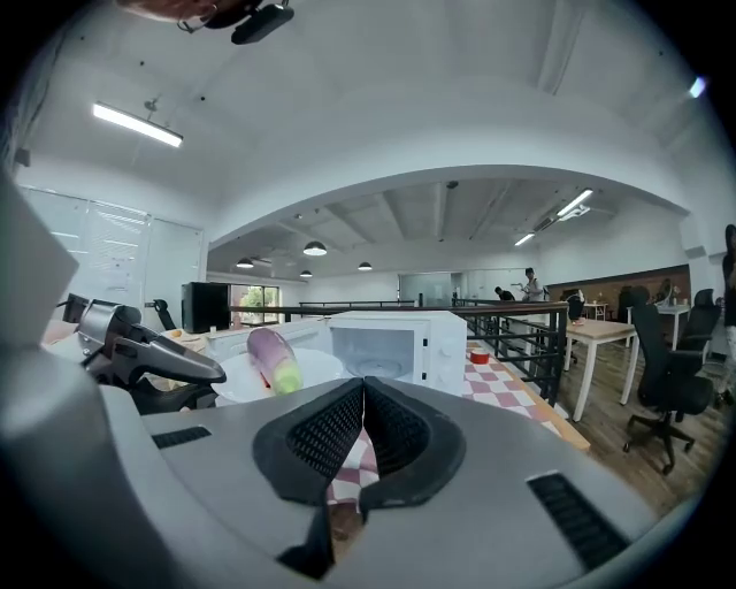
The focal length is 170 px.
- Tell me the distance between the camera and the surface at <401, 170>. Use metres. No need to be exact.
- ~1.4m
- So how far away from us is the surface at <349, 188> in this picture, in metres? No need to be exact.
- ~1.6m
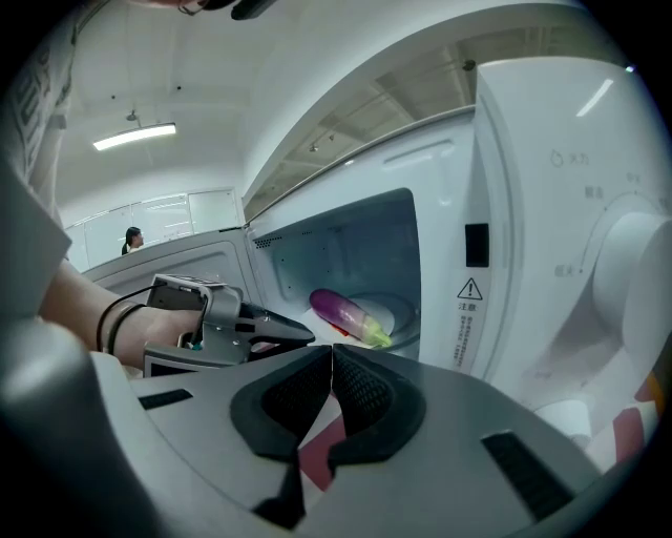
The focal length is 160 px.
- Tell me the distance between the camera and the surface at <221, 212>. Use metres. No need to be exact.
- ~2.7m
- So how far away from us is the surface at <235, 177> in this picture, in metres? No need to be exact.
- ~2.8m
